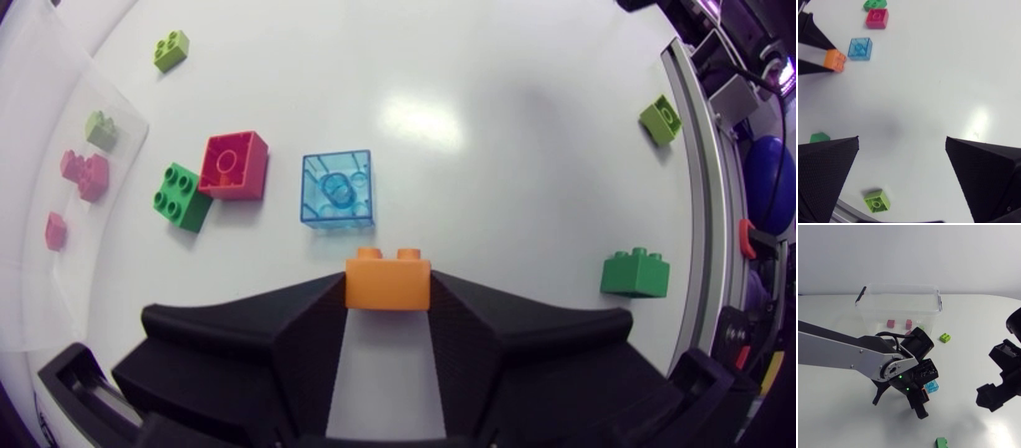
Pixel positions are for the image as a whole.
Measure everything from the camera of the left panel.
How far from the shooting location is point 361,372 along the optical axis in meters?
0.12

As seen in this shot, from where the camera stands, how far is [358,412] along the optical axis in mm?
114

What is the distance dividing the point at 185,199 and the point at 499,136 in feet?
0.60

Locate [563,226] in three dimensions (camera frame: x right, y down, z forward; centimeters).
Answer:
(9.8, 1.3, 13.2)

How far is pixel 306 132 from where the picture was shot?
6.12 inches

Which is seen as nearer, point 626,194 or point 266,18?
point 626,194

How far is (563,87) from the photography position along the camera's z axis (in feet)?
0.51

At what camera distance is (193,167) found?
0.16 m

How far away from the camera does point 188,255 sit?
14.0 cm

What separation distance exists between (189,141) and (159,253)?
0.265 feet

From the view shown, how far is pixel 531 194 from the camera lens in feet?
0.45

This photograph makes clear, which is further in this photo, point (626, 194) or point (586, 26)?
point (586, 26)

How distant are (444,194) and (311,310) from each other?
0.10 metres

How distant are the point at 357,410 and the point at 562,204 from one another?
0.15 m

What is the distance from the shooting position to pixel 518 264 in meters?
0.13

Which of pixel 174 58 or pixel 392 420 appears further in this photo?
pixel 174 58

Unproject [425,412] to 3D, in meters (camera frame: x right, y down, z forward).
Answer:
(0.020, 0.105, 0.112)
